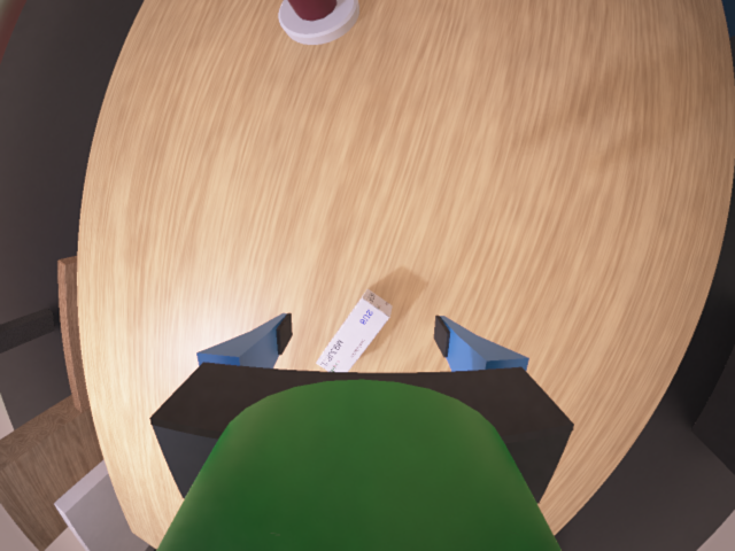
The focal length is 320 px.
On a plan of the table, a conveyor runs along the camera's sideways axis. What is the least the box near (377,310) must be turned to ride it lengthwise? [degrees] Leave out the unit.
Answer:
56
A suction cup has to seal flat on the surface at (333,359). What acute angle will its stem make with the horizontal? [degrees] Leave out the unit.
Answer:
90
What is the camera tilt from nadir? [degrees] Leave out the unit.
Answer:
13
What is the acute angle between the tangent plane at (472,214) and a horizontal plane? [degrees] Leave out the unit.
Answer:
0
